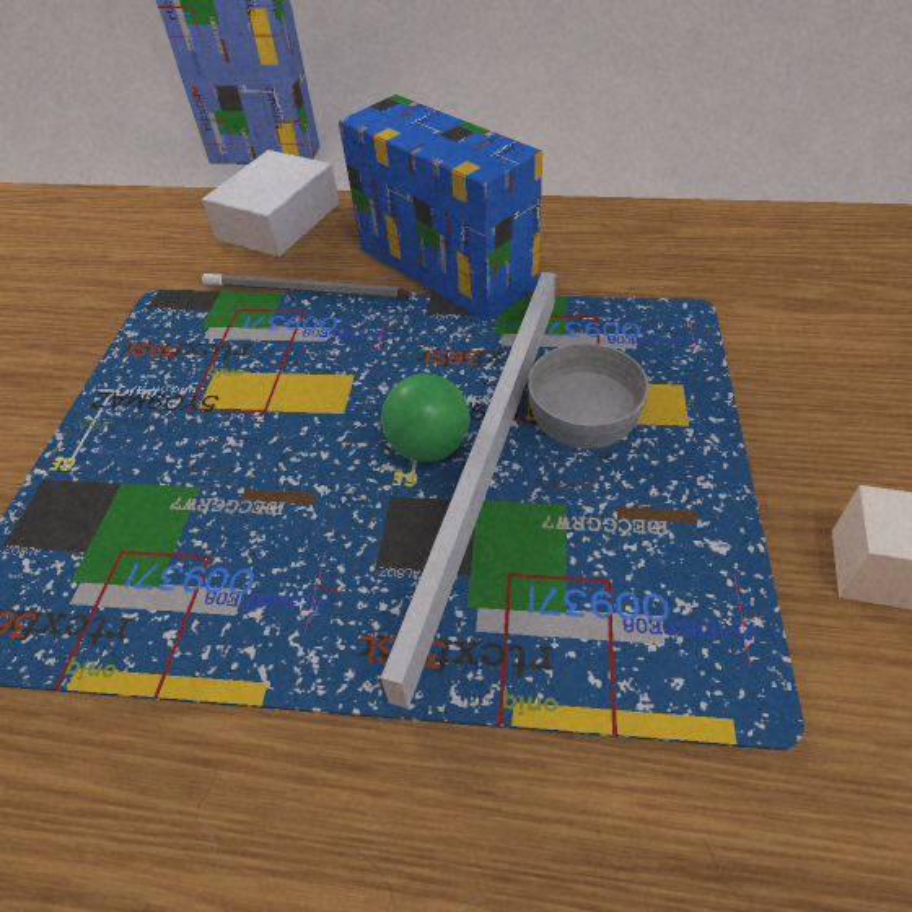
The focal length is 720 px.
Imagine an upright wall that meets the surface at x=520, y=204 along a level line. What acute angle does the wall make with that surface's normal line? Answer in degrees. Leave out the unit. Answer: 90
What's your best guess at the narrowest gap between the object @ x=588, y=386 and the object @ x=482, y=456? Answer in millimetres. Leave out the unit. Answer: 5
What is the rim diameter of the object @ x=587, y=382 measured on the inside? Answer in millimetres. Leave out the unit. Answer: 57
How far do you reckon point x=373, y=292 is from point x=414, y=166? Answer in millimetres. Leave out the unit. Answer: 82
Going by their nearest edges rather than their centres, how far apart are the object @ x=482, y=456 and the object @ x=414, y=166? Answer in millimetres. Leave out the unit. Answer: 12
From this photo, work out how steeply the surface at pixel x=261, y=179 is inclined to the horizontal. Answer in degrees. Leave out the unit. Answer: 0
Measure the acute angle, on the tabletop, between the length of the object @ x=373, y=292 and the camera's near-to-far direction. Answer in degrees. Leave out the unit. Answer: 76
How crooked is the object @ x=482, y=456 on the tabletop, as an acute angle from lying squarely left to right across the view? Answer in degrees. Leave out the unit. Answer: 72
